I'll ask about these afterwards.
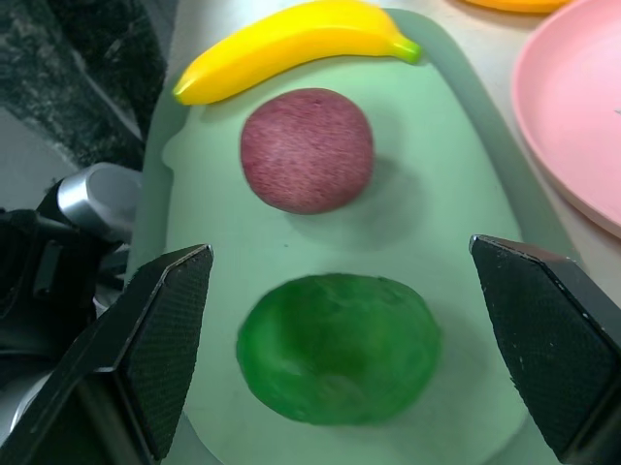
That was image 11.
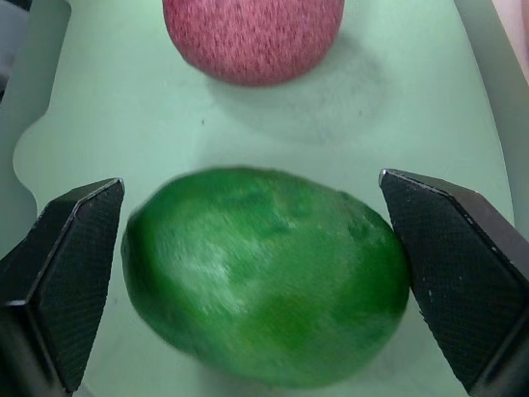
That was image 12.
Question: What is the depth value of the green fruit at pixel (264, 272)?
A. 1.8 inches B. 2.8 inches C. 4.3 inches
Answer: B

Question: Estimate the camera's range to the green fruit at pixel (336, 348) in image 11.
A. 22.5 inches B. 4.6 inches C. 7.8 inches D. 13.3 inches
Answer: B

